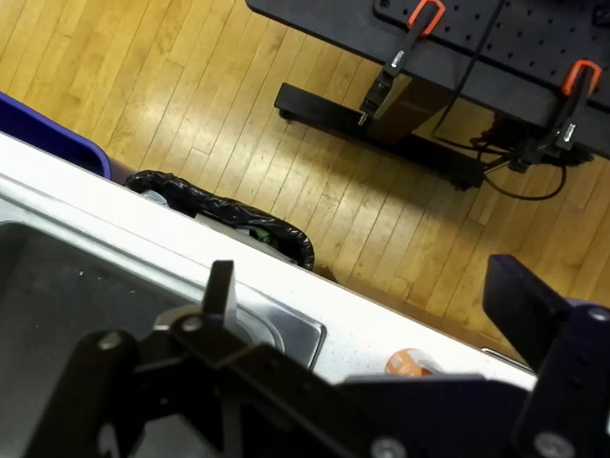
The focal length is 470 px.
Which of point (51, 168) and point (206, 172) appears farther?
point (206, 172)

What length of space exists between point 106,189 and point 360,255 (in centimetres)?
91.0

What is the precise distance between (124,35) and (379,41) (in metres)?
1.045

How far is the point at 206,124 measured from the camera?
1.338 meters

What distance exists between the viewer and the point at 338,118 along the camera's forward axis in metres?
1.295

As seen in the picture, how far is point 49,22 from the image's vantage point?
4.388ft

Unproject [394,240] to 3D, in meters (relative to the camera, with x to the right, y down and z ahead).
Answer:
(0.252, 0.032, 1.352)

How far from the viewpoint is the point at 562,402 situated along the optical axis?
83 mm

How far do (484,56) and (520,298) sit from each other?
0.492 meters

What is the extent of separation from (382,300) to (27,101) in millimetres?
1203

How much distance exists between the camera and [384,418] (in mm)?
80

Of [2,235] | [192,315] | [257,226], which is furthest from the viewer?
[257,226]

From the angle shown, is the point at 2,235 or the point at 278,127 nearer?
the point at 2,235

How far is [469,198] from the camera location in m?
1.355

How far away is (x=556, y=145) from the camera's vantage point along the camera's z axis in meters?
0.543

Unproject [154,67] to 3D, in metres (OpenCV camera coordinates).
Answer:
(-0.441, -0.472, 1.338)

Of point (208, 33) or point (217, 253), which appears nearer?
point (217, 253)

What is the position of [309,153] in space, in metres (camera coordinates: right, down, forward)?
(0.010, -0.217, 1.347)

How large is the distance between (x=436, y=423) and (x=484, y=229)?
1.356 metres

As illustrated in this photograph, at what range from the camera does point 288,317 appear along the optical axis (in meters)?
0.502

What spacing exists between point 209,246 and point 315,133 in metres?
0.872

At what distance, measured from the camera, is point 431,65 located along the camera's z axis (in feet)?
1.860

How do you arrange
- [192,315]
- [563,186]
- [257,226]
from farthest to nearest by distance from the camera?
[563,186] → [257,226] → [192,315]
